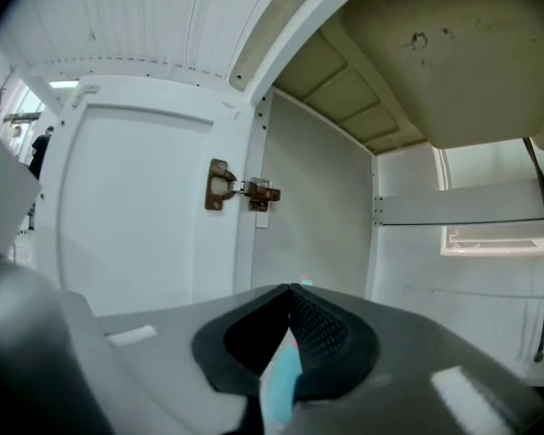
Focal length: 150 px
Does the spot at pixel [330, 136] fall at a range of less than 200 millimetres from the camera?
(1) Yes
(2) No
2
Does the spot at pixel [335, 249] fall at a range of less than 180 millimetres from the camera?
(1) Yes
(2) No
2
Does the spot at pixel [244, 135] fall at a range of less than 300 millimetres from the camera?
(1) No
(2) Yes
2
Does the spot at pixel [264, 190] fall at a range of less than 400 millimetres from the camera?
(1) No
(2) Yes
2
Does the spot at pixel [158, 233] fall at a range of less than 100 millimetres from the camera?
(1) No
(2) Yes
1
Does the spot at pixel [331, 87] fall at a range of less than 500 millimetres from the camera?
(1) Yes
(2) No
1
